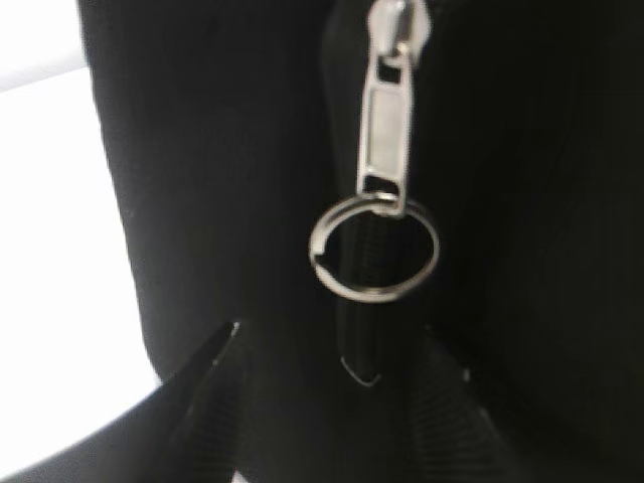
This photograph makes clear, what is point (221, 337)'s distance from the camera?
0.106 metres

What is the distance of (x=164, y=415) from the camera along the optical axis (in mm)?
77

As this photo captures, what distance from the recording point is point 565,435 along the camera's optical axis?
74 millimetres

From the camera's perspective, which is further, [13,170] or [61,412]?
[13,170]

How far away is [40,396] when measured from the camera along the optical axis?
0.186m

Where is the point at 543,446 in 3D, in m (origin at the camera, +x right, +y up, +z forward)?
(0.031, -0.031, 0.070)

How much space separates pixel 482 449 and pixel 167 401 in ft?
0.163

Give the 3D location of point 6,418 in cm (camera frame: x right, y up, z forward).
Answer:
(-11.4, -6.8, 17.8)

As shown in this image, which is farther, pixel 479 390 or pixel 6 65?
pixel 6 65

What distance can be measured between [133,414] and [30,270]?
0.187m

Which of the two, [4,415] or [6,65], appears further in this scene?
[6,65]

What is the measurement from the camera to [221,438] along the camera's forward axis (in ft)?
0.304

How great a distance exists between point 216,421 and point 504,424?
1.92 inches

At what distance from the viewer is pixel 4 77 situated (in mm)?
352

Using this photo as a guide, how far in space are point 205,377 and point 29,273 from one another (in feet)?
0.596

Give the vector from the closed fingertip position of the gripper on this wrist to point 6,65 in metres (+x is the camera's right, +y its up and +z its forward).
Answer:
(-0.231, 0.149, 0.237)

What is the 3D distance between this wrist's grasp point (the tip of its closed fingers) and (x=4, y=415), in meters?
0.136

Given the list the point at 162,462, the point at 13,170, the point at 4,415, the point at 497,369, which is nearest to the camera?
the point at 162,462

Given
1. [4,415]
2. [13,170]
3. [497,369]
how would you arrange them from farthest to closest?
[13,170] → [4,415] → [497,369]

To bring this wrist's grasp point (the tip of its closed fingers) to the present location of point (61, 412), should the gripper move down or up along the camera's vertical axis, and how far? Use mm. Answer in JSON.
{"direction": "down", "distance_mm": 35}

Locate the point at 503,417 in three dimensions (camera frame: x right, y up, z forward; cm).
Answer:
(2.8, -3.0, 7.8)

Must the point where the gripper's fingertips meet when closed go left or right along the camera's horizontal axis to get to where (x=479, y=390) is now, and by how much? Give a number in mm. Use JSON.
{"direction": "right", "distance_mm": 24}

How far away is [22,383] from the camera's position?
0.189 metres

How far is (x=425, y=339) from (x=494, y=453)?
0.127 ft

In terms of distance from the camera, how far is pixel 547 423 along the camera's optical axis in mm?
78

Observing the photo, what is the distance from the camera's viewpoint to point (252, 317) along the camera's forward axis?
134 mm

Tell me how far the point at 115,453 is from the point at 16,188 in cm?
25.0
